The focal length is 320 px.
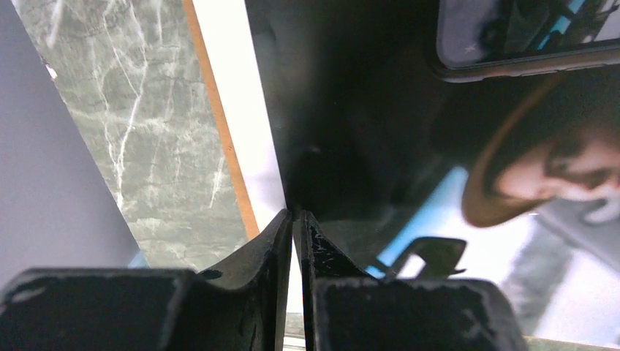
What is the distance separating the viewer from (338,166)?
133 millimetres

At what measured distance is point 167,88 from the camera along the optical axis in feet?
0.410

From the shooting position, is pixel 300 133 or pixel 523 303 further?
pixel 523 303

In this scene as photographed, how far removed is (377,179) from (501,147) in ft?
0.157

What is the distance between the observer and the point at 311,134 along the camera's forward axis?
0.125 metres

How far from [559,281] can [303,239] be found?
0.139m

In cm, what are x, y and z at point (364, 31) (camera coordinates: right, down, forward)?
(1.7, -4.6, 9.9)

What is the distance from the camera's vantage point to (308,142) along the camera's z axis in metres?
0.127

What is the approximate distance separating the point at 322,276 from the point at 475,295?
4.7 cm

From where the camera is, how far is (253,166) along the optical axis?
0.139 meters

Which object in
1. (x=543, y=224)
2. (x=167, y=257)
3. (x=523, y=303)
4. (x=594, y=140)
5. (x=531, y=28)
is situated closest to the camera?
(x=531, y=28)

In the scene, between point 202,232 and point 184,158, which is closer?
point 184,158

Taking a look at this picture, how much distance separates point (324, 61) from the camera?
10.6 centimetres

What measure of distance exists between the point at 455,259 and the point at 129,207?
0.174 metres

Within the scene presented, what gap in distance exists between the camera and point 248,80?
11.4 centimetres

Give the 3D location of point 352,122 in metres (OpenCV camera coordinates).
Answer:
(0.017, -0.021, 0.120)

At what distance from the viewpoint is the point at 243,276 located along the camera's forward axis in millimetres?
74

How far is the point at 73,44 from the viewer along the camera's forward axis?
11.9cm

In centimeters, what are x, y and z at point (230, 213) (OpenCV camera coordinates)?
(-4.1, 1.8, 16.4)

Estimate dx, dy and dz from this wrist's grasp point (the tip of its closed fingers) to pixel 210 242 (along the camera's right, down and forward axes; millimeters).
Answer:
(-51, 20, 32)

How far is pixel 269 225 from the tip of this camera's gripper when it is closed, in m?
0.030

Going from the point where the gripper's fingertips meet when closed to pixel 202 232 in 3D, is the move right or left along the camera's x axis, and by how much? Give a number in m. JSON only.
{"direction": "left", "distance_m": 0.053}

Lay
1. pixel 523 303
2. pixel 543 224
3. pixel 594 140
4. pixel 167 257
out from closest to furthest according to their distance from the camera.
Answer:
1. pixel 594 140
2. pixel 543 224
3. pixel 523 303
4. pixel 167 257

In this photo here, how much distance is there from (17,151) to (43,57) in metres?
0.046

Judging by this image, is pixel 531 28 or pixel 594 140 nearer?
pixel 531 28

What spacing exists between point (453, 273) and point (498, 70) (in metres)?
0.105

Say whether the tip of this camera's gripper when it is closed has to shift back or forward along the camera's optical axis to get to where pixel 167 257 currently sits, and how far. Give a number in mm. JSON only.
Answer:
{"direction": "forward", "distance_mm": 47}
